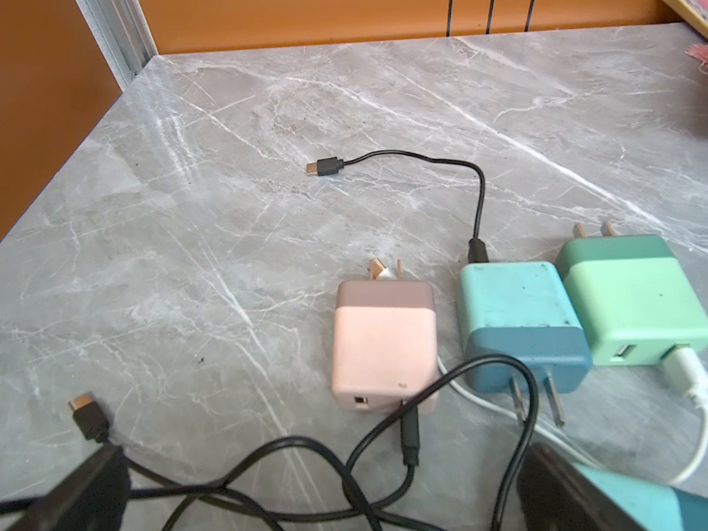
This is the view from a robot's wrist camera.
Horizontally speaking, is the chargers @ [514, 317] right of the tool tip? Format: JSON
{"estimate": true}
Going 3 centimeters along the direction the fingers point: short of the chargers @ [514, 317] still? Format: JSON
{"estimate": true}
